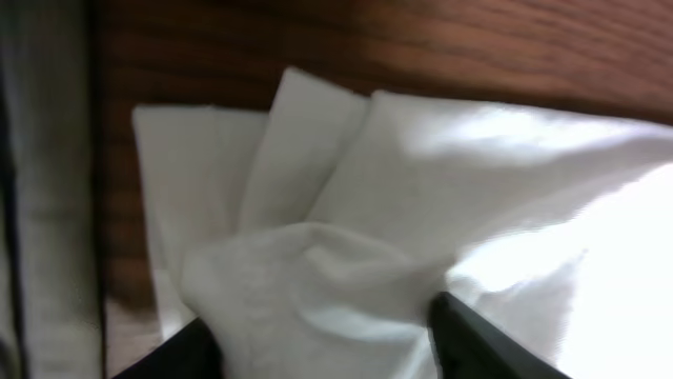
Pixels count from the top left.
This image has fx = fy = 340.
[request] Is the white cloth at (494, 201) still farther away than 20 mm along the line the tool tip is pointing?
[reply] yes
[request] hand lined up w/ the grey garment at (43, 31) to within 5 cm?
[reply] no
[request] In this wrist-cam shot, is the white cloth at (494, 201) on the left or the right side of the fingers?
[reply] Right, judging by the image.
